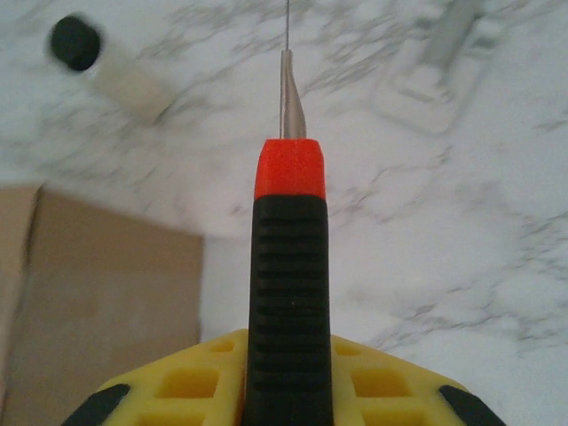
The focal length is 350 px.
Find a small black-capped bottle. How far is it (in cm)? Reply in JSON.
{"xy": [80, 46], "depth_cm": 26.0}
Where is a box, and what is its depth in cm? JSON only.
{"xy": [99, 283], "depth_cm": 20.3}
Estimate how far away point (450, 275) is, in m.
0.258
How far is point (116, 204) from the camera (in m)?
0.356
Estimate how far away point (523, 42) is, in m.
0.273
